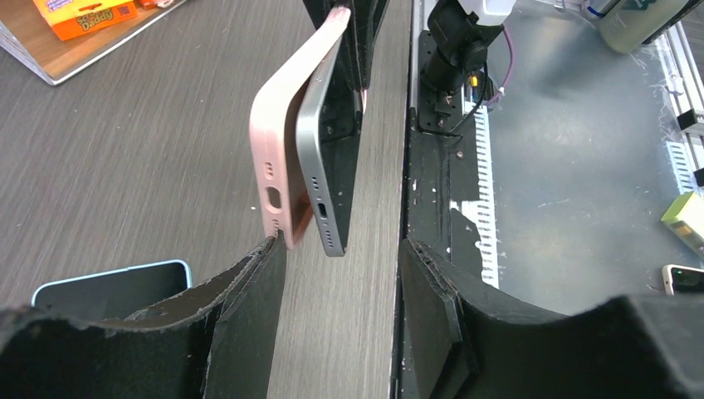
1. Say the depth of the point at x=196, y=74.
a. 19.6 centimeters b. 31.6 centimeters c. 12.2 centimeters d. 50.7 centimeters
d. 50.7 centimeters
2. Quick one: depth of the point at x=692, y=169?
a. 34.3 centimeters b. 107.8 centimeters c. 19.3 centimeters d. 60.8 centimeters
d. 60.8 centimeters
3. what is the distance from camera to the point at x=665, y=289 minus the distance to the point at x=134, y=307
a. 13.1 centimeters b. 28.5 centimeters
a. 13.1 centimeters
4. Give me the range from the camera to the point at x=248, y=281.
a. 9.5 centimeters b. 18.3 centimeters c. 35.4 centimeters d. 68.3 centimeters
a. 9.5 centimeters
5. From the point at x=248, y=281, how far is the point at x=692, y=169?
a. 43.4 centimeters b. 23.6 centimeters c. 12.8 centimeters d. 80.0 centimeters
d. 80.0 centimeters
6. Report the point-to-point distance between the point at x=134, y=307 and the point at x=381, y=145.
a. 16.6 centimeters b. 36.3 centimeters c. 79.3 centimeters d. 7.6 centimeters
b. 36.3 centimeters
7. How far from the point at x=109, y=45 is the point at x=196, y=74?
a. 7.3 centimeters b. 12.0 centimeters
b. 12.0 centimeters
